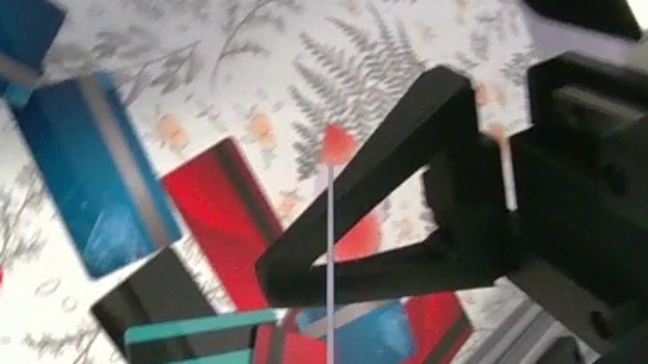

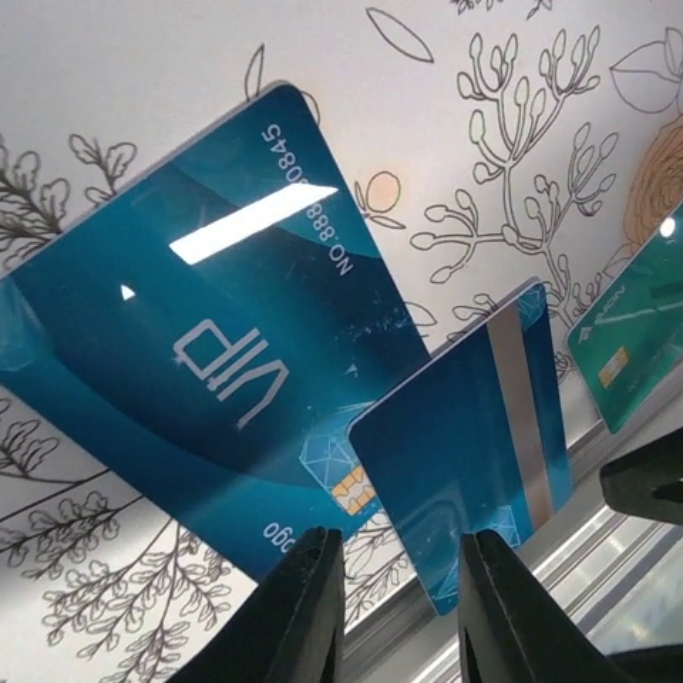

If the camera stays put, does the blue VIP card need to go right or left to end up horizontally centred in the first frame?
right

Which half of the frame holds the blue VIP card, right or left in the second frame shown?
left

